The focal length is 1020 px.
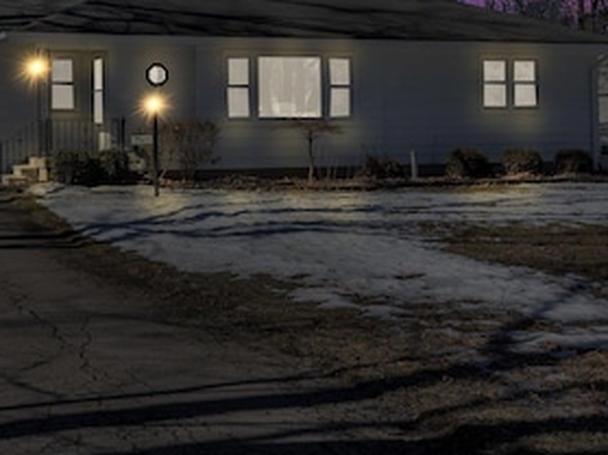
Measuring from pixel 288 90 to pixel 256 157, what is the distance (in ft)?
6.31

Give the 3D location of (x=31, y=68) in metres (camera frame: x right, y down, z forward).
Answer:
(-6.02, -3.50, 21.93)

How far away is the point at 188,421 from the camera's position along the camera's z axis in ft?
18.5

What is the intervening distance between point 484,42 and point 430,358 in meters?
18.4

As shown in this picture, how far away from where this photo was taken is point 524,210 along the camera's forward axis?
17526 mm

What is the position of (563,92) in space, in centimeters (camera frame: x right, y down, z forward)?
(644, -341, 2611)

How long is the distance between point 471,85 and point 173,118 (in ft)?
24.7

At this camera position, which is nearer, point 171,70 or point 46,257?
point 46,257

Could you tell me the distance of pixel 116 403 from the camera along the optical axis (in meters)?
5.94

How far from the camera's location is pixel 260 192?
1971 cm

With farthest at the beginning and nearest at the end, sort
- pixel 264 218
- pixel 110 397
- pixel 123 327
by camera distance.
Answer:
pixel 264 218 > pixel 123 327 > pixel 110 397

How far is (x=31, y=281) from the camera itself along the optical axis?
34.2 feet

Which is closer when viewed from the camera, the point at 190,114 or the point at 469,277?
the point at 469,277

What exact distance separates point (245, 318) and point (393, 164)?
15263 millimetres

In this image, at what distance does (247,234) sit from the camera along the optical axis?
13.8m

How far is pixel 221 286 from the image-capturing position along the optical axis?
1020 centimetres

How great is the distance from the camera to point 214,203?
17.2 meters

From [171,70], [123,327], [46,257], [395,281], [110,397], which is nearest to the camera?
[110,397]

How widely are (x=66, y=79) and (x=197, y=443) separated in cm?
1848

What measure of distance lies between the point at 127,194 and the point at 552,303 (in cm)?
1055

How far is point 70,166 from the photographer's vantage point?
19.6 meters

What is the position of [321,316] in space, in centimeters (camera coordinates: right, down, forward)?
(14, 74, 873)
